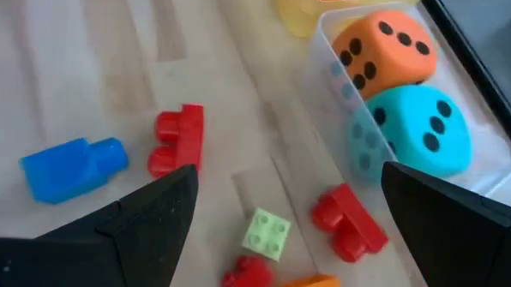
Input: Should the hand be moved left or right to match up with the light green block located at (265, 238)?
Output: left
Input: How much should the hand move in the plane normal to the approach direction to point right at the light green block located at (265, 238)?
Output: left: 1.5 centimetres, then down: 10.2 centimetres
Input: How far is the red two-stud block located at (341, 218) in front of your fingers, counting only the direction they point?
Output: 10.5 centimetres
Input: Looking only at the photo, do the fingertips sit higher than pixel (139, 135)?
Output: no
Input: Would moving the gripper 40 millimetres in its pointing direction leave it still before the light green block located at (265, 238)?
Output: yes
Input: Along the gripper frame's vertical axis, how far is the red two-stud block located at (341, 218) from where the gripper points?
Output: down: 10.1 centimetres
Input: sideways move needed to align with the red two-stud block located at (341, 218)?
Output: right: 5.1 centimetres
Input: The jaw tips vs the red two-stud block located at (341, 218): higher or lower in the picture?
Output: higher
